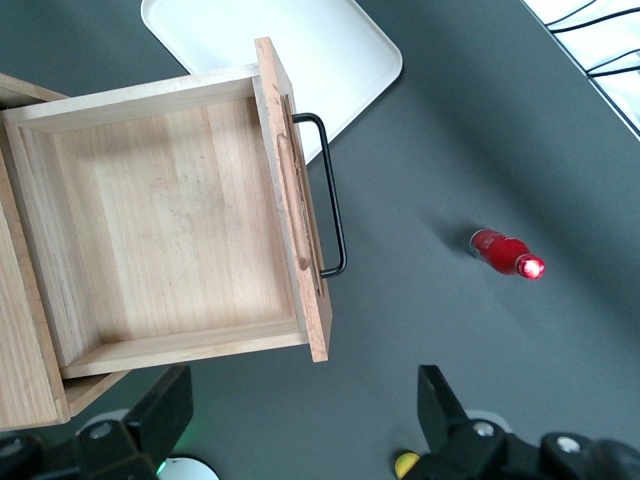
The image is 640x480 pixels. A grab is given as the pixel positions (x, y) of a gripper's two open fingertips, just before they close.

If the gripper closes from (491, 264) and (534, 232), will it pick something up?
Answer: No

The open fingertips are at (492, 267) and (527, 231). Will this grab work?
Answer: No

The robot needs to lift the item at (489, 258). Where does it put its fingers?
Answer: [[504, 280], [542, 246]]

